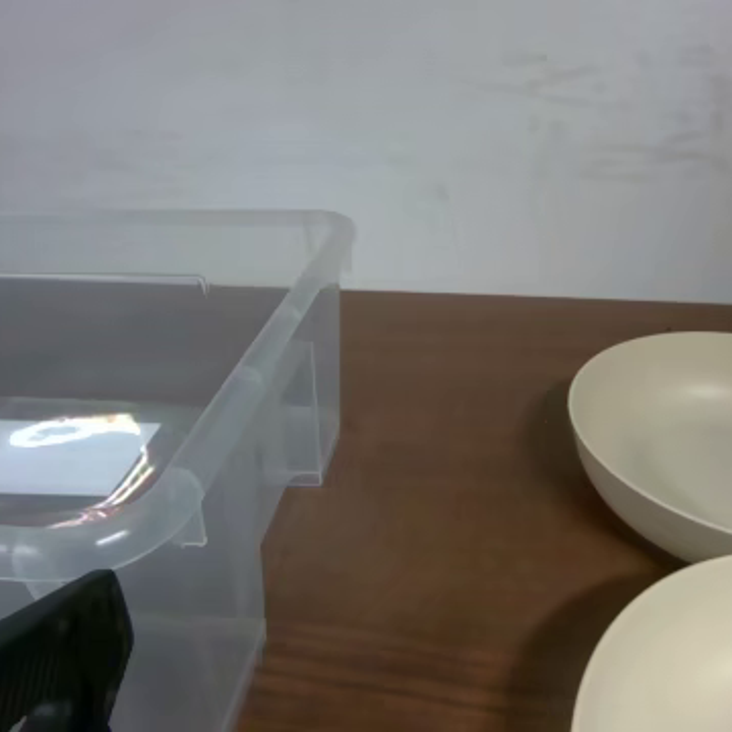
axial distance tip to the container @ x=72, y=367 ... 329 mm.
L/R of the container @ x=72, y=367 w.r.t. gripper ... Left.
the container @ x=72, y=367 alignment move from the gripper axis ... Left by 253 mm and down by 115 mm.
